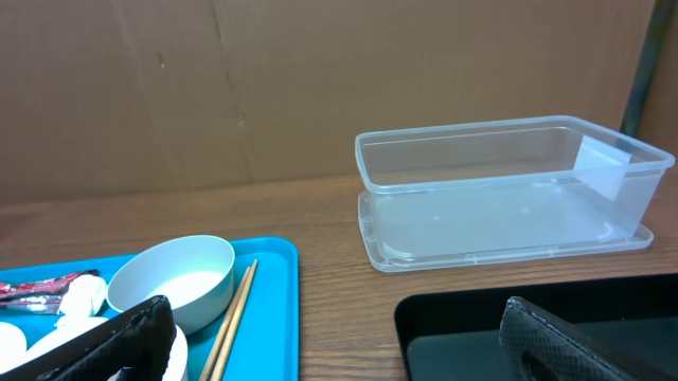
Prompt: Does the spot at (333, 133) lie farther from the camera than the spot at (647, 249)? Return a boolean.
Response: true

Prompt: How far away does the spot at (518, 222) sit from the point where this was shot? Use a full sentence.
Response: In camera coordinates, the spot at (518, 222) has a depth of 38.6 centimeters.

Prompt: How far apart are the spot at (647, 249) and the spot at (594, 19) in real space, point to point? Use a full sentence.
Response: A string stretched from the spot at (647, 249) to the spot at (594, 19) would measure 37.8 centimeters.

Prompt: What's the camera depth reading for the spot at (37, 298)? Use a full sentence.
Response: The depth of the spot at (37, 298) is 38.0 centimeters.

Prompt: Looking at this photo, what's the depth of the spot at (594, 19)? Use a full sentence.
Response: The depth at the spot at (594, 19) is 54.1 centimeters.

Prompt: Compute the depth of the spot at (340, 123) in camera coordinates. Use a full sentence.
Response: From the lens, the spot at (340, 123) is about 60.7 centimeters away.

